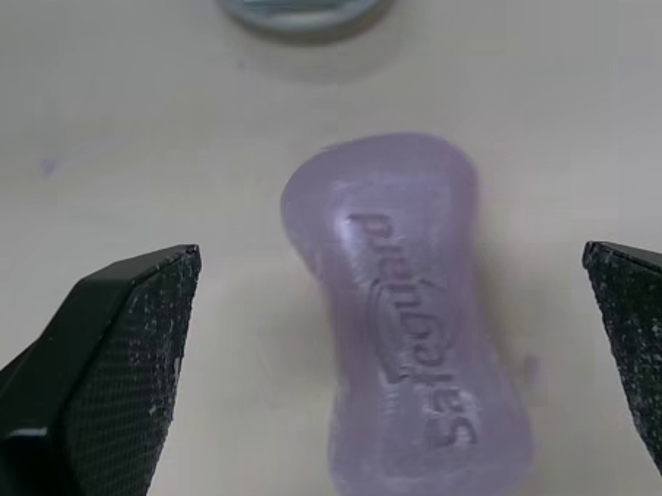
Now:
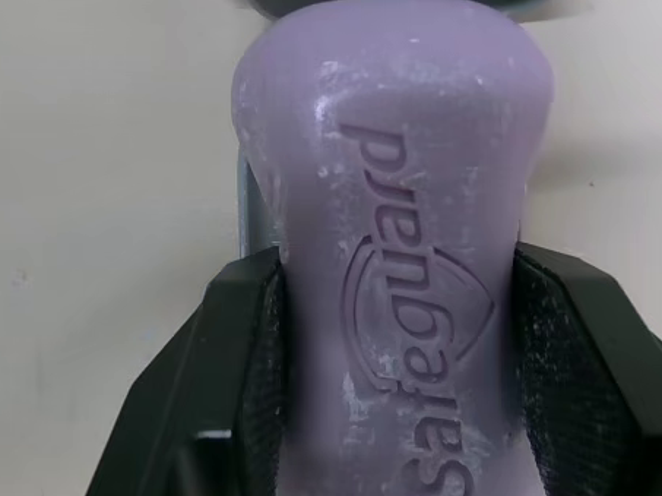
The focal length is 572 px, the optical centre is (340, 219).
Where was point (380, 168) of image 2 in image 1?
moved
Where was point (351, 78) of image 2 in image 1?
moved
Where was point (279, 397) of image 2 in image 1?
on the gripper
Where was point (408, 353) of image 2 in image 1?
moved
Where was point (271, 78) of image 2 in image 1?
moved
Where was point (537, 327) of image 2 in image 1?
on the gripper
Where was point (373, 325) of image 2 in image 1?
moved
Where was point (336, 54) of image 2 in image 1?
moved
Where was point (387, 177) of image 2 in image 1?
moved
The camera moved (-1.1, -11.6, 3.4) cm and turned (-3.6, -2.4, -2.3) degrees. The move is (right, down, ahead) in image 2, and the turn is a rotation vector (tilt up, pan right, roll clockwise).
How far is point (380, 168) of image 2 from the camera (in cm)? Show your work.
In image 1: it moved, so can't triangulate
Estimated depth ≈ 7.8 cm
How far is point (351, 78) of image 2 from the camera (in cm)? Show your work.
In image 1: it moved, so can't triangulate
Estimated depth ≈ 7.7 cm
